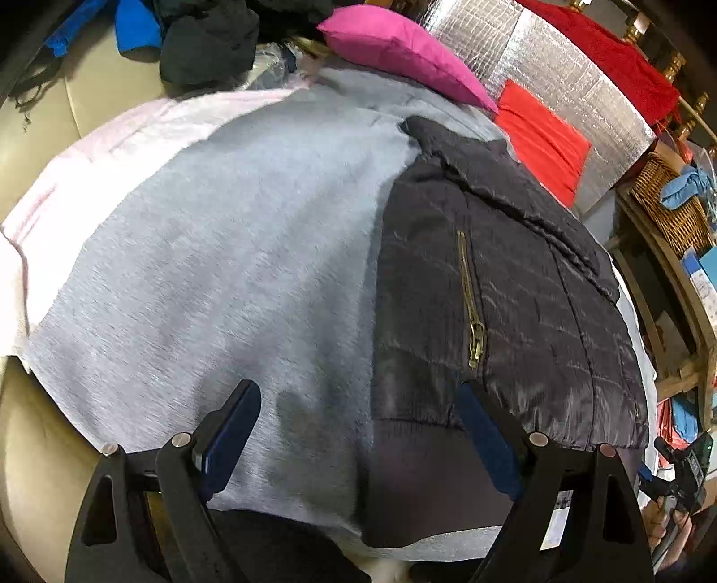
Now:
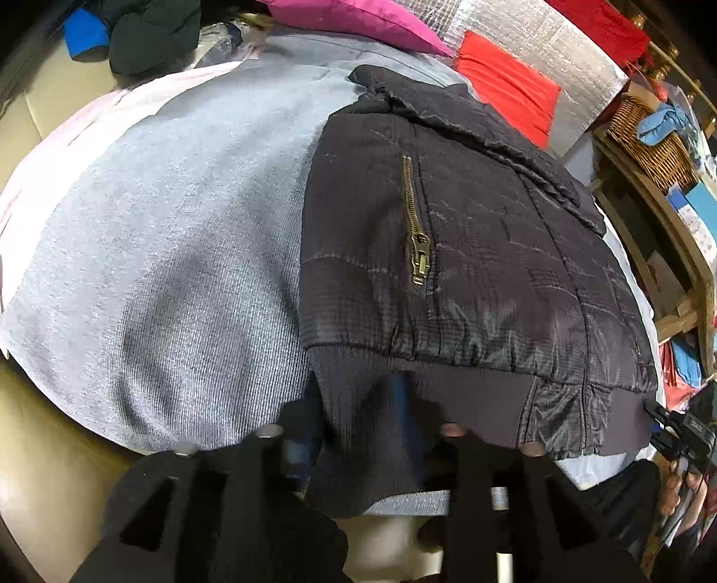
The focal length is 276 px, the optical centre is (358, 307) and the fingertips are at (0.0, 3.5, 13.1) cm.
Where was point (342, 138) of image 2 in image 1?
[407, 214]
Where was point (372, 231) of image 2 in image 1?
[434, 320]
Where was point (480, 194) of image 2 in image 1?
[519, 273]
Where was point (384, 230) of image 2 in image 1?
[444, 317]
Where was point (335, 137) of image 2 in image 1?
[401, 212]
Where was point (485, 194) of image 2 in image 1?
[523, 272]
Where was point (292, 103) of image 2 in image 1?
[355, 161]
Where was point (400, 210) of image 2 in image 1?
[459, 294]
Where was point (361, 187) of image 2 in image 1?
[425, 273]
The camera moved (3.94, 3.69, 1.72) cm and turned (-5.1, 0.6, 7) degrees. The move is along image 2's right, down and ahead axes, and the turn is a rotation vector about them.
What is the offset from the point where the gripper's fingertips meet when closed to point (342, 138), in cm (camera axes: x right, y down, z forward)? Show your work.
In image 1: (407, 214)
Lens distortion: too large to triangulate
Estimated depth ≈ 17.3 cm
Right of the camera ≈ -1.2 cm
Down from the camera ≈ -12.3 cm
From the fingertips = (right, down, depth) − fingertips = (-1.2, -12.3, 17.3) − (0.0, 3.5, 13.1) = (-1.2, -15.8, 4.2) cm
Between the fingers? no
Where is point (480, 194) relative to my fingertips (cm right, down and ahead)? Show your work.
In image 1: (519, 273)
Lens distortion: too large to triangulate
Estimated depth ≈ 20.0 cm
Right of the camera ≈ 10.1 cm
Down from the camera ≈ -9.5 cm
From the fingertips = (right, down, depth) − fingertips = (10.1, -9.5, 20.0) − (0.0, 3.5, 13.1) = (10.1, -13.0, 6.9) cm
Between the fingers? no
